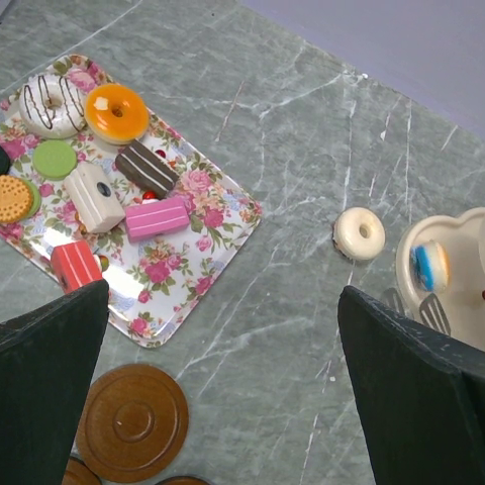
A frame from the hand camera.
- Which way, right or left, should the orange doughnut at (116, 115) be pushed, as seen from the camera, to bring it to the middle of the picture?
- right
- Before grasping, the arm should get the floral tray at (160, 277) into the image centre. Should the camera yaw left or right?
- left
